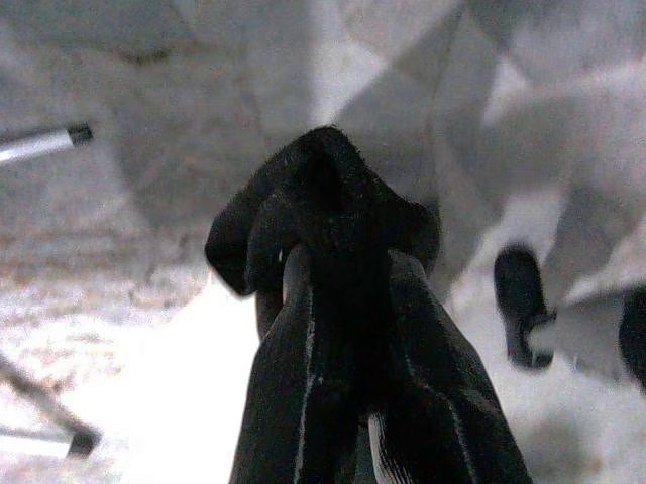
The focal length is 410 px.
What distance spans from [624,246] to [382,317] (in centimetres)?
72.2

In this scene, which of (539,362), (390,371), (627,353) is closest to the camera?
(390,371)

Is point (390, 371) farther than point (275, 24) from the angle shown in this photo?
No

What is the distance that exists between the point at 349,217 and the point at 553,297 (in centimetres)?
66.4

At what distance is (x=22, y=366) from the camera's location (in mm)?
658

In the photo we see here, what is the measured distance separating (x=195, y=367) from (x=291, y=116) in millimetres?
423

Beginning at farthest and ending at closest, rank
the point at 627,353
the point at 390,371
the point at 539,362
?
1. the point at 539,362
2. the point at 627,353
3. the point at 390,371

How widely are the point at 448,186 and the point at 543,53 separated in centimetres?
25.1

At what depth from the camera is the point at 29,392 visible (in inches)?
25.85

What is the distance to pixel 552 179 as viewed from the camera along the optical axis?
0.627m

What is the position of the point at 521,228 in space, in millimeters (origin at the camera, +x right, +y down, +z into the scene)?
(303, -18, 629)

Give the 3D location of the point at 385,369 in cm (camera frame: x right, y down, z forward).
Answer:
(0.9, 2.0, 6.2)

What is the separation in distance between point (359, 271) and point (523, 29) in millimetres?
713

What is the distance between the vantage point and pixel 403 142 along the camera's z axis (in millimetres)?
633

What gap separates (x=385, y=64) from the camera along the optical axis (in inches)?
24.95

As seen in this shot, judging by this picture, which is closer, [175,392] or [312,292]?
[312,292]

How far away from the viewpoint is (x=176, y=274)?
2.107 ft

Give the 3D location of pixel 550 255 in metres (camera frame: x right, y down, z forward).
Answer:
(0.349, 0.024, 0.629)

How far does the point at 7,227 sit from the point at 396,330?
0.797 meters

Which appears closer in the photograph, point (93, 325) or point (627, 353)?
point (627, 353)

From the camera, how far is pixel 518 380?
63.2 centimetres

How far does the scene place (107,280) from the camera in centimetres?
64.9

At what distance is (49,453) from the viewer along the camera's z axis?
65.0cm
